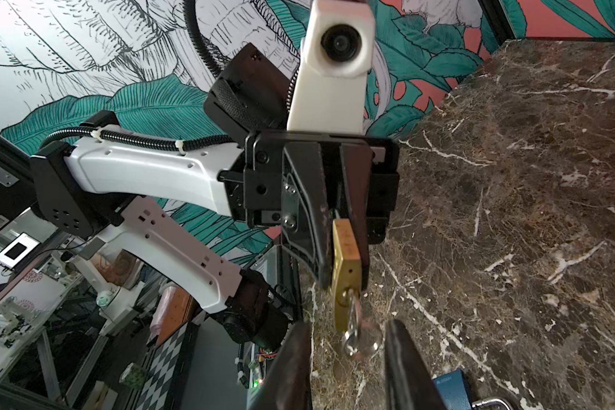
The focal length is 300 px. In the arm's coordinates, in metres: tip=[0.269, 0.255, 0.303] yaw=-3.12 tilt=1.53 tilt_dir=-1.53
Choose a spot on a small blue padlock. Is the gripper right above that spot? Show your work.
Small blue padlock: at (451, 384)
Spot straight below the gripper: below the picture
Gap right in the picture: about -0.054 m
Gap up in the picture: about 0.113 m
Picture right, in the arm's axes = (cos(yaw), sin(yaw)) = (cos(-3.12), sin(-3.12)) = (-1.000, -0.022)
Picture up, in the arm's axes = (-sin(yaw), cos(yaw)) = (0.022, -1.000)
Move = gap right * picture right + gap up * picture up = -0.054 * (-1.000, -0.022) + 0.113 * (0.022, -1.000) = (0.056, -0.112) m
Goal = tip + move = (0.269, 0.255) + (0.056, -0.112) = (0.325, 0.143) m
Distance to move = sqrt(0.056^2 + (-0.112)^2) = 0.125 m
Lined up (within 0.02 m)? 0.125 >= 0.02, so no
